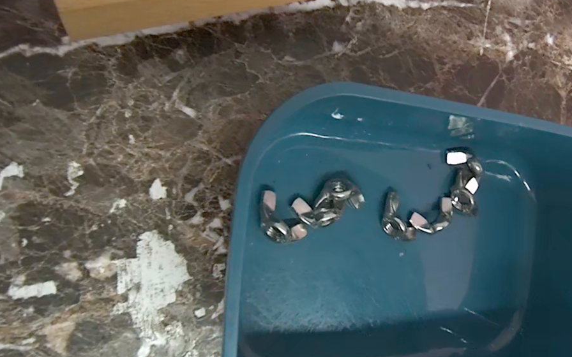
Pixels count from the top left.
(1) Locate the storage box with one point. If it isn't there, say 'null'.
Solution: [417, 331]
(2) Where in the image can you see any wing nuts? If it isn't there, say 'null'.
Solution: [314, 211]
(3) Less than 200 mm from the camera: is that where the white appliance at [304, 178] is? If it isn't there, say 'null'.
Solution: null
